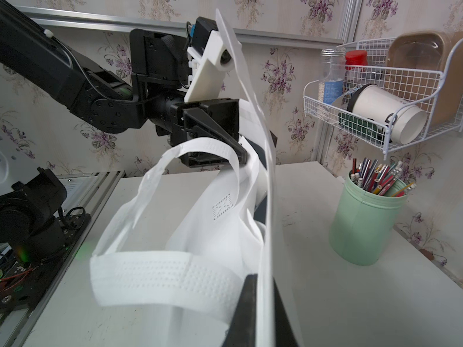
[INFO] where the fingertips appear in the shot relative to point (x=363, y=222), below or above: below
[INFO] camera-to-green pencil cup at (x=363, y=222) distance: 0.357 meters
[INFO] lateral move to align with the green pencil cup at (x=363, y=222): right: 0.194 meters
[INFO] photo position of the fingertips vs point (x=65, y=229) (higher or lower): lower
